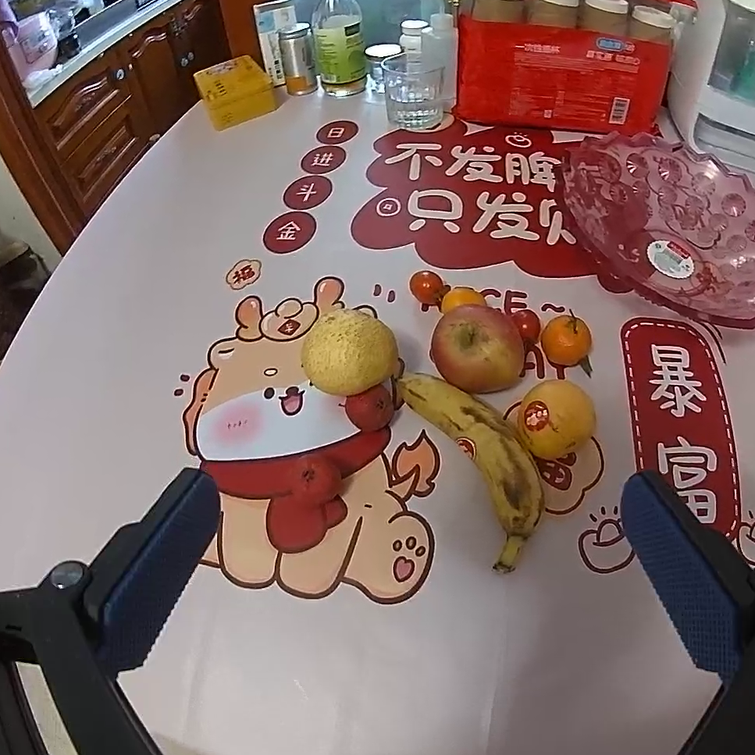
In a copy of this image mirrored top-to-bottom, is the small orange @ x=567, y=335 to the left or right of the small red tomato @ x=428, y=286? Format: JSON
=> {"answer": "right"}
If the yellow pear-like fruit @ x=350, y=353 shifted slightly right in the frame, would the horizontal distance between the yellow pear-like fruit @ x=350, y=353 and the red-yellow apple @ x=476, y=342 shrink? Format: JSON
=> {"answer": "yes"}
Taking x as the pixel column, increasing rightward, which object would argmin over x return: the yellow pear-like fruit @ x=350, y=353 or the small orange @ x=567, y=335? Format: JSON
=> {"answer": "the yellow pear-like fruit"}
